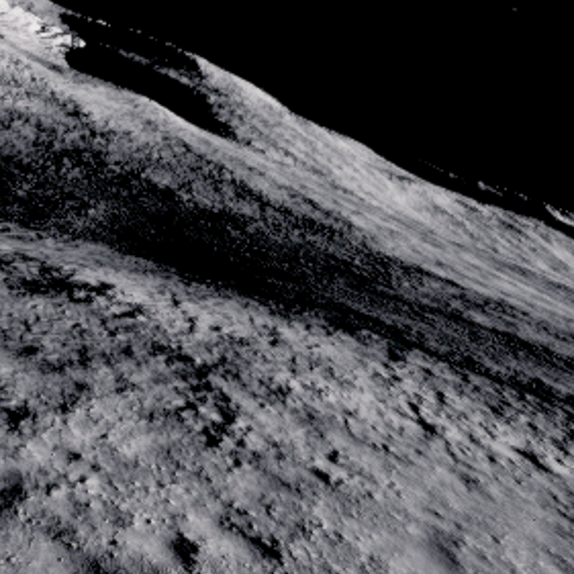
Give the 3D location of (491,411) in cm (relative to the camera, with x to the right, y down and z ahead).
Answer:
(717, 443, 2196)

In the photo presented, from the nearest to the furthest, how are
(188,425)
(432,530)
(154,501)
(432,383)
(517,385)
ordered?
1. (154,501)
2. (432,530)
3. (188,425)
4. (432,383)
5. (517,385)

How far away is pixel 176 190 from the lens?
82104 millimetres

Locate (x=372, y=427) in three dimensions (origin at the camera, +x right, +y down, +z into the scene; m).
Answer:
(2.06, 3.38, 15.02)

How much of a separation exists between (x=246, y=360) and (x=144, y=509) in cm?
1077

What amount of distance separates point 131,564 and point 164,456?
3070 mm

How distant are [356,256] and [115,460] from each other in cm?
6618

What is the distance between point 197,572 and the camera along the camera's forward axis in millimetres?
6565

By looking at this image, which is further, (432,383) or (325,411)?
(432,383)

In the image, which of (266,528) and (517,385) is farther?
(517,385)

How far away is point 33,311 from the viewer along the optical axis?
16.4 m

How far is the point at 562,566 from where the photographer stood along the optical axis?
9987 mm

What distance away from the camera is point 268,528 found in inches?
319

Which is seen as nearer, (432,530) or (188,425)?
(432,530)

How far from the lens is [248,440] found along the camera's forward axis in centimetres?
1132

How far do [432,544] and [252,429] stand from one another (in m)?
4.08

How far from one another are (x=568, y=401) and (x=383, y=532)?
23.2 meters

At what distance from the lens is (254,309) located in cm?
3256

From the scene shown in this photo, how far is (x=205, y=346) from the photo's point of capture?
61.2ft

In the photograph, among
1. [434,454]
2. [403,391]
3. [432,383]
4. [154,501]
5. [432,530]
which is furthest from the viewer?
[432,383]

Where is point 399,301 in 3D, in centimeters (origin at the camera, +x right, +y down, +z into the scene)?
(899, 135, 5079)

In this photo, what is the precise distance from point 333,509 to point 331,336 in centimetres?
2036

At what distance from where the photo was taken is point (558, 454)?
18.5m
